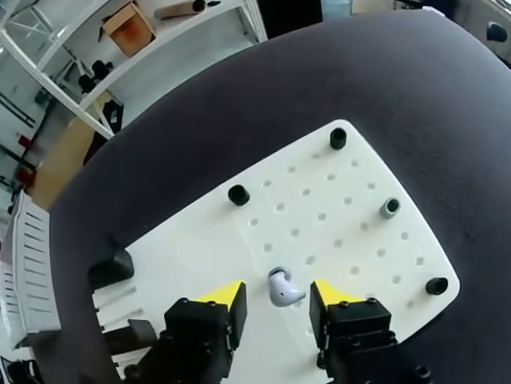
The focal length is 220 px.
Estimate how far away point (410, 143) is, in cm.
15.3
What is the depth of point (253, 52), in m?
0.227
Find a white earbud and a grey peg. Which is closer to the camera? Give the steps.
White earbud: at (286, 289), depth: about 10.0 cm
Grey peg: at (390, 208), depth: about 13.1 cm
Comparison: 10.0 < 13.1
Closer to the camera: white earbud
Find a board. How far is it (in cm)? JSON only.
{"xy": [320, 202], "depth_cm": 14.5}
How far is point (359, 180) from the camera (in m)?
0.145
